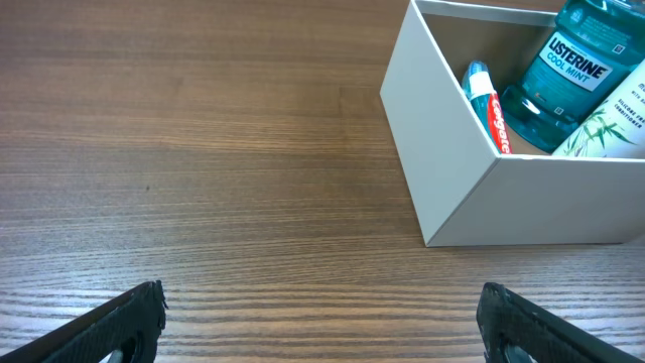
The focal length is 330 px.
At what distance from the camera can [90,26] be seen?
0.367 metres

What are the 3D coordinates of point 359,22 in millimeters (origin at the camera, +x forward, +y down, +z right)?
(457, -224, 50)

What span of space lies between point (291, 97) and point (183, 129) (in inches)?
4.33

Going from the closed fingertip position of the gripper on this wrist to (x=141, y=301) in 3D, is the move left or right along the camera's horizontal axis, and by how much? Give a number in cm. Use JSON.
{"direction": "left", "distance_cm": 4.6}

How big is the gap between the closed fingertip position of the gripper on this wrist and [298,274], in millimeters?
131

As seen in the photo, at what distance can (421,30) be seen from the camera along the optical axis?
252 mm

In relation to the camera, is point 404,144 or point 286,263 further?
point 404,144

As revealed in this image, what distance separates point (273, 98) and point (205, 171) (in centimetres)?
11.2

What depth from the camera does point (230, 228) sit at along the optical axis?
23.6cm

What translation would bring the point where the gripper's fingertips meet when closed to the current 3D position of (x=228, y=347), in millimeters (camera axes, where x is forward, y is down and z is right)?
(94, 62, -55)

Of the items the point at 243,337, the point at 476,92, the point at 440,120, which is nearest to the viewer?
the point at 243,337

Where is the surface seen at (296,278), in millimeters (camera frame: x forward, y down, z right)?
(220, 65, -18)

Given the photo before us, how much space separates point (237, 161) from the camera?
10.81 inches

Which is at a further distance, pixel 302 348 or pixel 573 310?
pixel 573 310

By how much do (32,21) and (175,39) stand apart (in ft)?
0.502

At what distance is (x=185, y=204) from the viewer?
0.798 feet

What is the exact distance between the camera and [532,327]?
0.232 feet

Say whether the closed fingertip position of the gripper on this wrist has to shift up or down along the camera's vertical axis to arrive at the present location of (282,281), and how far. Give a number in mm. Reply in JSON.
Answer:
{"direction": "down", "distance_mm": 32}

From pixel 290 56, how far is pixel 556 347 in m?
0.374

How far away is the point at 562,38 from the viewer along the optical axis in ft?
0.911

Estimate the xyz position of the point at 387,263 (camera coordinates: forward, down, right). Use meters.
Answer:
(0.236, 0.058, 0.046)

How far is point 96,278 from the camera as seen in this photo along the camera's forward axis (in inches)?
7.96

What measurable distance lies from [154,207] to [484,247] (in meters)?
0.252

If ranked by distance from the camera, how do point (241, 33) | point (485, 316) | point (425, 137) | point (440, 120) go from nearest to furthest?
1. point (485, 316)
2. point (440, 120)
3. point (425, 137)
4. point (241, 33)

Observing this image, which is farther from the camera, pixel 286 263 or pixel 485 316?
pixel 286 263

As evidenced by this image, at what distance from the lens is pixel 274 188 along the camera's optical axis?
0.864ft

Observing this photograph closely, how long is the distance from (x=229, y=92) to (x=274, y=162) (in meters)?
0.104
